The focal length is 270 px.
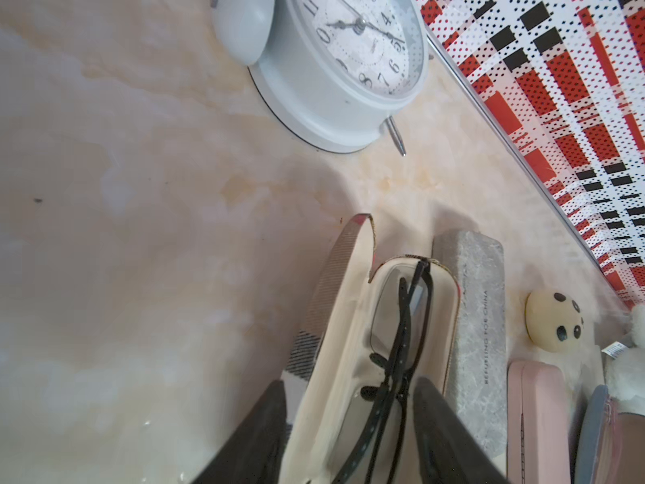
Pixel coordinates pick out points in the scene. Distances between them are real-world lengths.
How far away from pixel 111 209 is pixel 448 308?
0.623 feet

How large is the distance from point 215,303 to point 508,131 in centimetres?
43.9

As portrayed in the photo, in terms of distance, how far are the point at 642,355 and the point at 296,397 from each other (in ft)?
1.808

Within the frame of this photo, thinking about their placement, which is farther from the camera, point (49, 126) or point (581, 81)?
point (581, 81)

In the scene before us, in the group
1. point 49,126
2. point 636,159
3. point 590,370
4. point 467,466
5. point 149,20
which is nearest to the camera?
point 467,466

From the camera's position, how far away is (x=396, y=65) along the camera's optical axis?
0.175m

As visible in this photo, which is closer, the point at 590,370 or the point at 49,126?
the point at 49,126

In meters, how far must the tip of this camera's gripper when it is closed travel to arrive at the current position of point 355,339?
0.078

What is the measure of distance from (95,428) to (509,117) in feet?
1.606

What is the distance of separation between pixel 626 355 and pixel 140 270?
620mm

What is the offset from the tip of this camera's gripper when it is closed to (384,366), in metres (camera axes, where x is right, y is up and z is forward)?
(0.030, -0.023, 0.072)

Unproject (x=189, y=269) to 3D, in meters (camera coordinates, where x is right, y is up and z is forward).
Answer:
(-0.066, -0.013, 0.144)

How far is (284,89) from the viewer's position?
0.159m

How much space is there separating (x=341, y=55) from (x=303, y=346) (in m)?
0.147

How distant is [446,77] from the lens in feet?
0.901

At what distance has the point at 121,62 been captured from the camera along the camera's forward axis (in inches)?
5.53

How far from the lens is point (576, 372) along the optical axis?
0.352m

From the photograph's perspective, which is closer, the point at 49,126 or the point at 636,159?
the point at 49,126

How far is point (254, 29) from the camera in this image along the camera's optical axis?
130 millimetres

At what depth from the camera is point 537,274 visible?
328 millimetres

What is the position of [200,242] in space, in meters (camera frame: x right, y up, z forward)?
(-0.062, 0.000, 0.148)

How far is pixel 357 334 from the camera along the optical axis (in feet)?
0.573

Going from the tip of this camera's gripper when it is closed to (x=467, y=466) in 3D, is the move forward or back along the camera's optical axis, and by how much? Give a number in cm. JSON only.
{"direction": "back", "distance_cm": 3.7}

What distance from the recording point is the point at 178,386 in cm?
13.7

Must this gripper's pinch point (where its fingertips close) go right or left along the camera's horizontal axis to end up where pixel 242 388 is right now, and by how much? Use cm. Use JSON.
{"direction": "left", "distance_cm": 5.1}

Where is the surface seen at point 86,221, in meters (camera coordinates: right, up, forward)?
(-0.101, 0.009, 0.128)

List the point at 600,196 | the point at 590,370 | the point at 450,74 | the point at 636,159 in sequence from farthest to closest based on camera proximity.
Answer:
the point at 600,196 → the point at 590,370 → the point at 636,159 → the point at 450,74
